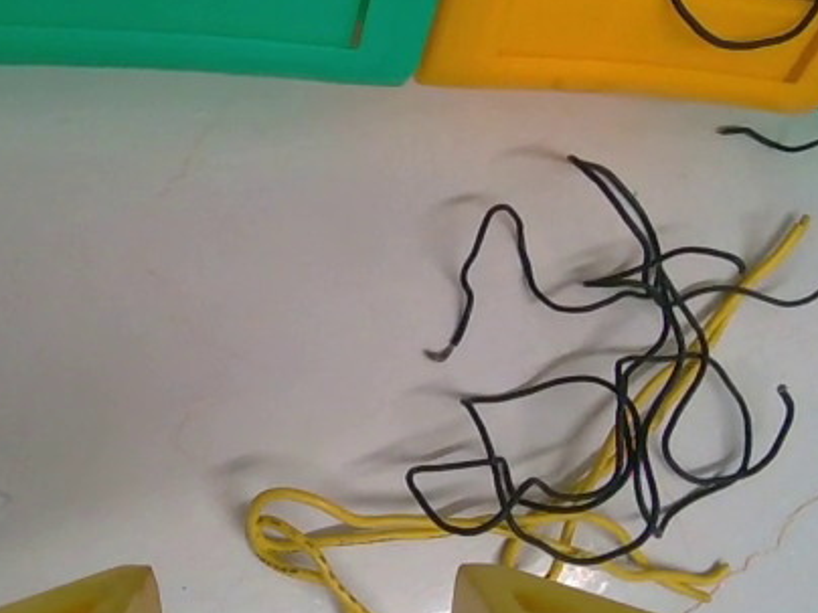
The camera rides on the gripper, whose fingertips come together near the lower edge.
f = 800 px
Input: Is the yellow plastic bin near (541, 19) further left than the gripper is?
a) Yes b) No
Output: b)
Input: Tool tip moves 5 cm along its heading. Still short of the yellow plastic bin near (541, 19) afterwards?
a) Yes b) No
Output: a)
